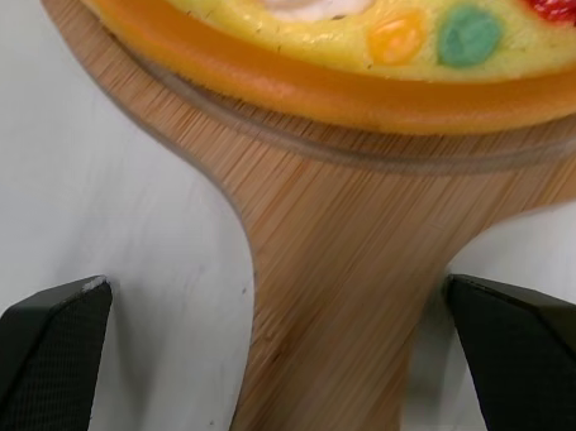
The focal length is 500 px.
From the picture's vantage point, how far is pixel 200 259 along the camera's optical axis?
4.13 inches

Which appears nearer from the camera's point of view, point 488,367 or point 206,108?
point 488,367

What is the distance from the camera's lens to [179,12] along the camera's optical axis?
9.4 cm

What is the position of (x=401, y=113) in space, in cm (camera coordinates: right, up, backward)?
(2.0, 1.8, -9.1)

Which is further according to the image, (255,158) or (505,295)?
(255,158)

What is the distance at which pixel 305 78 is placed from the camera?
0.091 m

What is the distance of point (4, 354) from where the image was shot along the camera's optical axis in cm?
6.2

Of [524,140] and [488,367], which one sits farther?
[524,140]

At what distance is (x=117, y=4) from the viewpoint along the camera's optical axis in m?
0.093

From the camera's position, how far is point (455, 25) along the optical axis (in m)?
0.093

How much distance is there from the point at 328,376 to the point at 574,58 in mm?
75

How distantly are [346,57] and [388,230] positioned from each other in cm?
3.6

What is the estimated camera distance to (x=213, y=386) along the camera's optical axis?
9.9 centimetres

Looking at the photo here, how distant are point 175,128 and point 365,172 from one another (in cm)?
4.3

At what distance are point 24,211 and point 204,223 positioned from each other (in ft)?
0.134

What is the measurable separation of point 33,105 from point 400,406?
0.105m

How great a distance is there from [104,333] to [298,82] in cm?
6.0

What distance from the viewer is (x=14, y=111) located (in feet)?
0.367

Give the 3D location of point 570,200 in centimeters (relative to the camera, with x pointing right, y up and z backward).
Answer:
(5.9, 0.3, -11.0)

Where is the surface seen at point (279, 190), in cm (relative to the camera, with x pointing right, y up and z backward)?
(-0.2, 0.5, -10.6)

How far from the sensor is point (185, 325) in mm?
102
